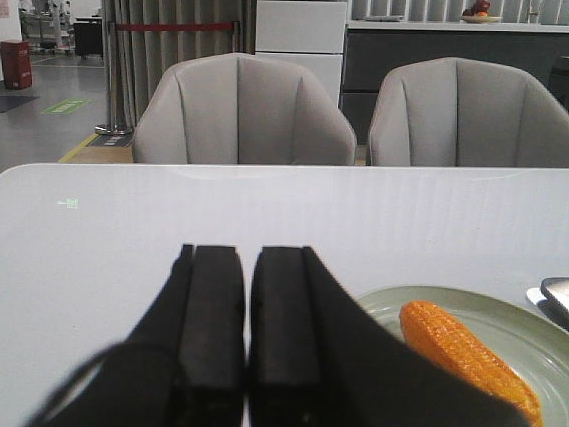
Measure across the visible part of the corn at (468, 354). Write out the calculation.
True span ≈ 11.2 cm
Edge pixels: (401, 311), (538, 400)
Apparent span = √((538 − 401)² + (400 − 311)²) = 163 px
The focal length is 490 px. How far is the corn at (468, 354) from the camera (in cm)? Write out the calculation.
Distance from the camera = focal length × true span ÷ apparent span = 490 × 11.2 ÷ 163 = 33.7 cm
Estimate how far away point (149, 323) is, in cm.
8.2
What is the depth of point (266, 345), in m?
0.081
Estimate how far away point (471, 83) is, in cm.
118.6
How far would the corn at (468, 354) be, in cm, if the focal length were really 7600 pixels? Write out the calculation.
Distance from the camera = focal length × true span ÷ apparent span = 7600 × 11.2 ÷ 163 = 522.2 cm
